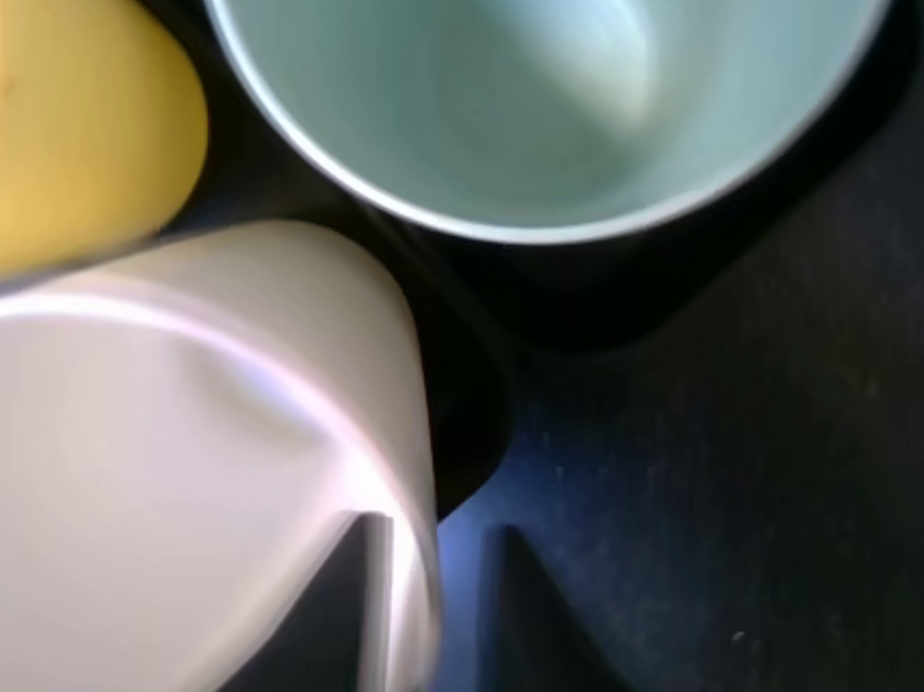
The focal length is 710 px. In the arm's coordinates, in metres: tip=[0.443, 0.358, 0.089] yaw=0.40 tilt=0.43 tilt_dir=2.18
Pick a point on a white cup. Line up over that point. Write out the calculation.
White cup: pixel (70, 478)
Where the gripper would land: (435, 526)
Error right in the picture ≈ -0.059 m
Error up in the picture ≈ 0.001 m
Picture right, in the arm's axes = (cos(yaw), sin(yaw)) = (cos(0.40), sin(0.40)) = (0.921, 0.389)
Picture up, in the arm's axes = (-sin(yaw), cos(yaw)) = (-0.389, 0.921)
Move = error right × picture right + error up × picture up = -0.059 × (0.921, 0.389) + 0.001 × (-0.389, 0.921) = (-0.055, -0.022) m
Target = tip + move = (0.443, 0.358) + (-0.055, -0.022) = (0.388, 0.336) m
Distance to move = √((-0.055)² + (-0.022)²) = 0.059 m
Lined up before the move (within 0.02 m)? 0.059 ≥ 0.02, so no
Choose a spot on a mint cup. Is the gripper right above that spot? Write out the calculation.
Mint cup: pixel (546, 63)
Where the gripper would land: (435, 526)
Error right in the picture ≈ 0.016 m
Error up in the picture ≈ 0.082 m
Picture right, in the arm's axes = (cos(yaw), sin(yaw)) = (cos(0.40), sin(0.40)) = (0.921, 0.389)
Picture up, in the arm's axes = (-sin(yaw), cos(yaw)) = (-0.389, 0.921)
Move = error right × picture right + error up × picture up = 0.016 × (0.921, 0.389) + 0.082 × (-0.389, 0.921) = (-0.017, 0.082) m
Target = tip + move = (0.443, 0.358) + (-0.017, 0.082) = (0.426, 0.440) m
Distance to move = √((-0.017)² + 0.082²) = 0.084 m
Lined up (within 0.02 m)? 0.084 ≥ 0.02, so no
